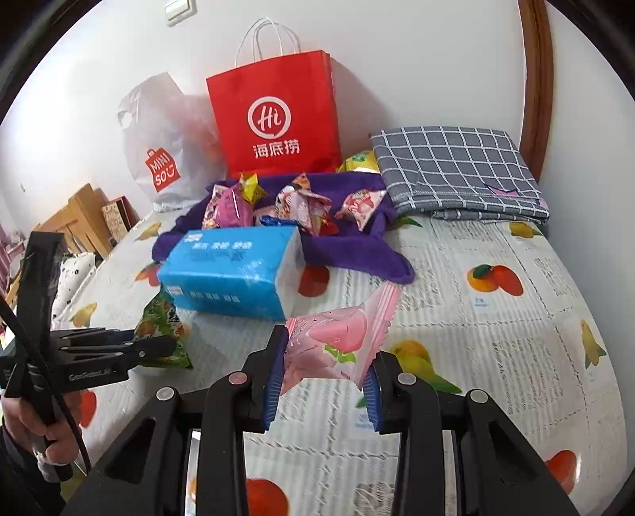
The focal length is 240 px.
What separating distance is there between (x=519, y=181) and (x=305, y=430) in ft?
1.775

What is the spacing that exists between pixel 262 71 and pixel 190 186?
0.940 feet

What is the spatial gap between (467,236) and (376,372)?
307mm

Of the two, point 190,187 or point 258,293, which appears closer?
point 258,293

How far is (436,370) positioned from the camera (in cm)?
18.0

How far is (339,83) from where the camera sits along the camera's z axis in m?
0.398

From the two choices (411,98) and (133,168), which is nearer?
(411,98)

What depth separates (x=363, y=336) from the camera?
9.8cm

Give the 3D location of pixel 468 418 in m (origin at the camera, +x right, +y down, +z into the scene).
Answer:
(0.044, 0.045, 0.054)

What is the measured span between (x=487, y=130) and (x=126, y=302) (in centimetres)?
76.0

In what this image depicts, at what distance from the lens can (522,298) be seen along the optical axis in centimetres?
21.4

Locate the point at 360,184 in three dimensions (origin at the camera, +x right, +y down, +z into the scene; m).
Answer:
(0.065, -0.148, 0.405)

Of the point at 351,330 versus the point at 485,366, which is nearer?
the point at 351,330

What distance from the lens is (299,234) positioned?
0.896 ft

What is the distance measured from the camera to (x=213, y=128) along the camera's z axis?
465 mm

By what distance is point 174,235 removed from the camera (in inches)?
12.94

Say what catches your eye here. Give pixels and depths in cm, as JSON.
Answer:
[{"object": "red paper bag", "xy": [278, 115], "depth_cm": 37.1}, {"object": "purple towel", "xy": [357, 246], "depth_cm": 26.1}, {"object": "folded grey checked cloth", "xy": [457, 171], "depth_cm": 37.7}, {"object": "fruit-print tablecloth", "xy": [496, 318], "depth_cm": 20.5}, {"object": "pink snack packet", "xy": [341, 341], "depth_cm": 10.1}, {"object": "tissue pack", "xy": [234, 270], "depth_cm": 21.6}]

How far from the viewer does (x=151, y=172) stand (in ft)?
1.434
